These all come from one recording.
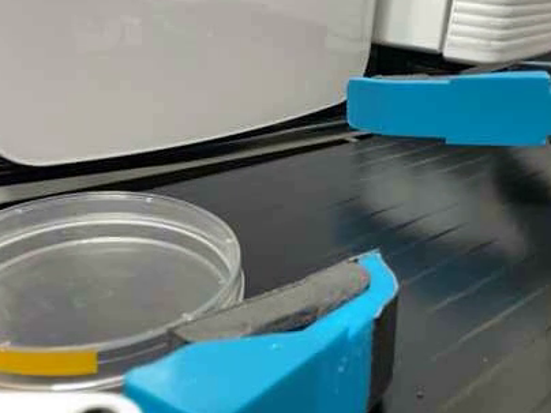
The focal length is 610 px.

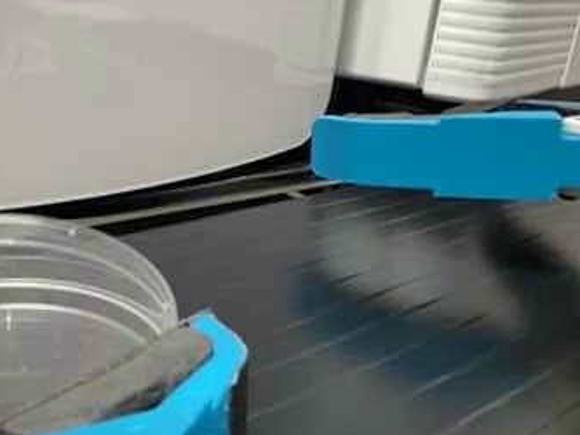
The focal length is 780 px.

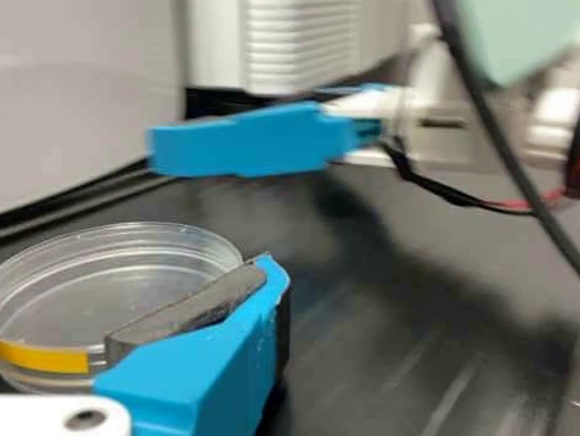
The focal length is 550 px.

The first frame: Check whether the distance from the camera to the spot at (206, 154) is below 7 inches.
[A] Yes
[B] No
B
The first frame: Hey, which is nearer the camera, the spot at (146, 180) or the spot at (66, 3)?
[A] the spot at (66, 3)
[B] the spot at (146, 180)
A
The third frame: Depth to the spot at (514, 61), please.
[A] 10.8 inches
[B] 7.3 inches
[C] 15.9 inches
B
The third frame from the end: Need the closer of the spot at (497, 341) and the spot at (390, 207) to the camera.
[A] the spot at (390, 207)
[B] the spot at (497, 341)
B
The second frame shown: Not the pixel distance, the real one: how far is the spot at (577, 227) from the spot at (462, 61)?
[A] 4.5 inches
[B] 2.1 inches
A
